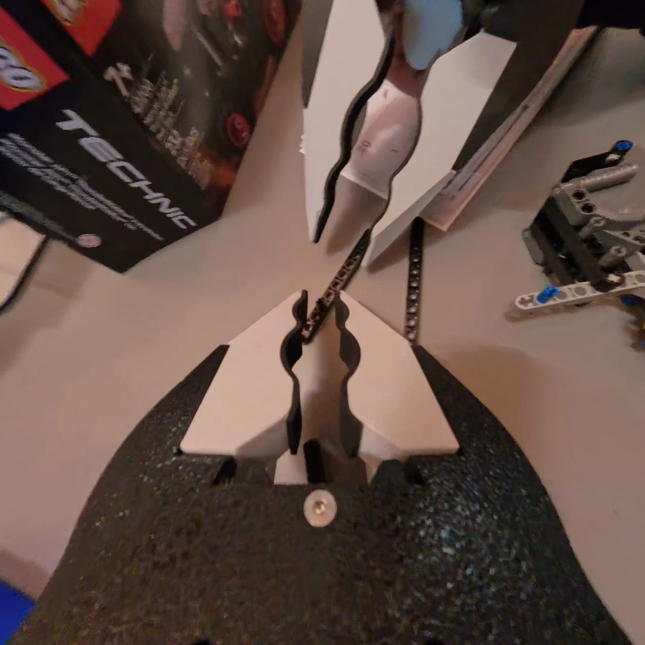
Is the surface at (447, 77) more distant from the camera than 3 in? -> Yes.
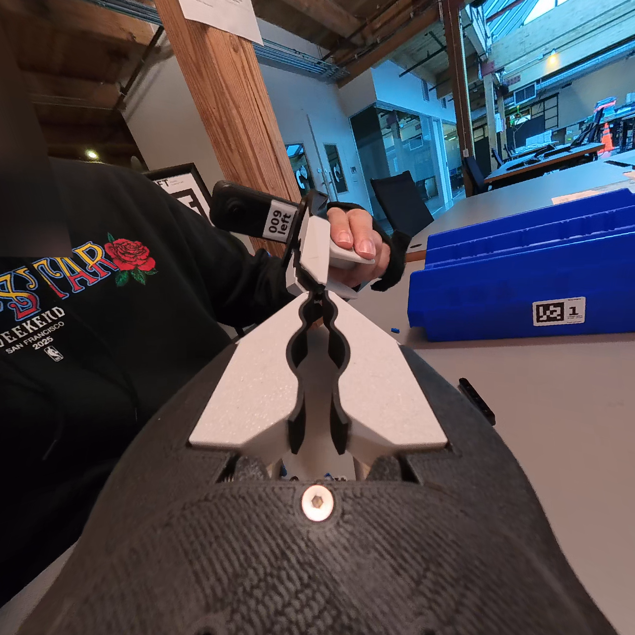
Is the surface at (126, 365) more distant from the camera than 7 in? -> Yes.
